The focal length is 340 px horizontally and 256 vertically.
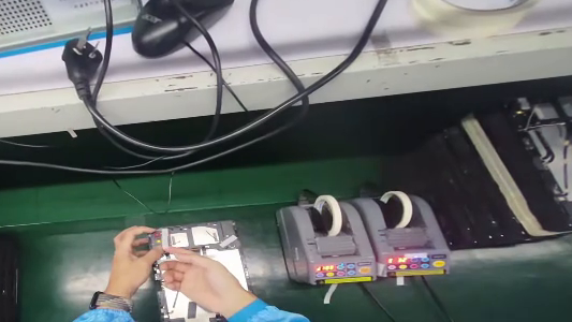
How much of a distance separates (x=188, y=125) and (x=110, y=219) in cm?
45.5

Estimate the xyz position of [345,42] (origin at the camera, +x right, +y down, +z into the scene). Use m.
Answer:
(0.045, -0.133, 0.384)

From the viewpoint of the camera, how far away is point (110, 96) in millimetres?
319

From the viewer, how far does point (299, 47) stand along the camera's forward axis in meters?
0.373

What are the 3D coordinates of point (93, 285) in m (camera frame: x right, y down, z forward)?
(-0.386, 0.330, 0.581)

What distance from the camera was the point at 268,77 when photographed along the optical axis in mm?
354

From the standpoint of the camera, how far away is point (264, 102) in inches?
14.51

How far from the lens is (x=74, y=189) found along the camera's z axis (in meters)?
0.657

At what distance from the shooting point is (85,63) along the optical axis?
0.305 meters

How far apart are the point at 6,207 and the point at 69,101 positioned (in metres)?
0.505

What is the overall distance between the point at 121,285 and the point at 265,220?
14.99 inches

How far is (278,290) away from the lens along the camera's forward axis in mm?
649

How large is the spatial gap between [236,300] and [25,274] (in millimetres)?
493

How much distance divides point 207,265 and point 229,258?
95 millimetres

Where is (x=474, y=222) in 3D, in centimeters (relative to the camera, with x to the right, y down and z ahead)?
(28.4, 13.5, 63.8)

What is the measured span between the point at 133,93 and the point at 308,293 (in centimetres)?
57.7

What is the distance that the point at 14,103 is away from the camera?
0.294 meters

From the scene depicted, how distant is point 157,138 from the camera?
0.356 meters
